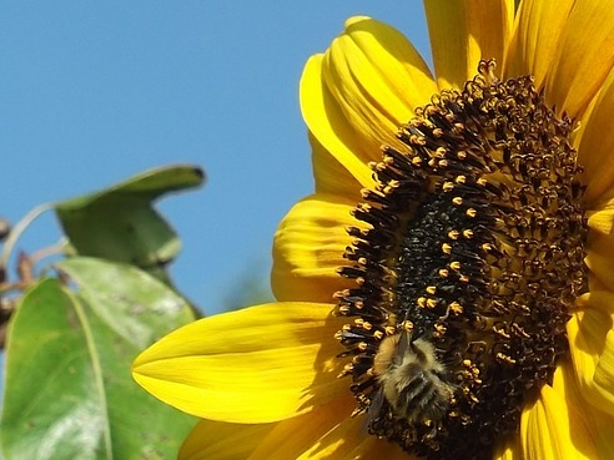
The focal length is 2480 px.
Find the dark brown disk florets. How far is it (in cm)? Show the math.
Pixel: (464, 268)
Edges: (422, 456), (509, 80)
Span in pixels = sqrt((509 - 422)^2 + (456 - 80)^2) = 386 px
True span: about 6.3 cm
Distance from the camera = focal length * true span / span in pixels = 2480 * 6.3 / 386 = 40.5 cm
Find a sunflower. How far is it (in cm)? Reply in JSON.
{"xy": [511, 303], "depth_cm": 39.1}
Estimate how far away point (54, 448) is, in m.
0.47
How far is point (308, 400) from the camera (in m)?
0.41
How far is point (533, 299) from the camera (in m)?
0.39
